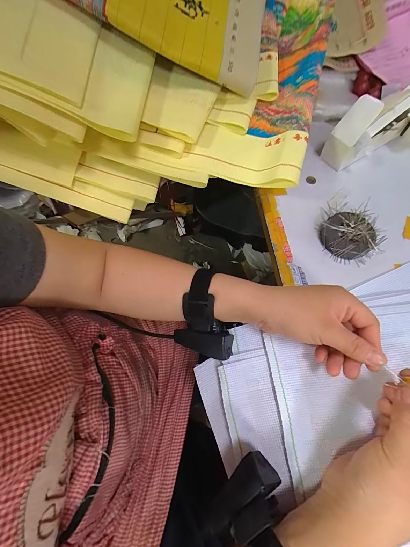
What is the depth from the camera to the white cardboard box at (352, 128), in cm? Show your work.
Edges: (370, 95), (332, 168)
Real span across the line of sight ≈ 12.1 cm
Apparent span = √((370 - 332)² + (168 - 95)²) = 82 px
Focal length ≈ 240 px
Depth = focal length × real span / apparent span = 240 × 12.1 / 82 = 35.4 cm
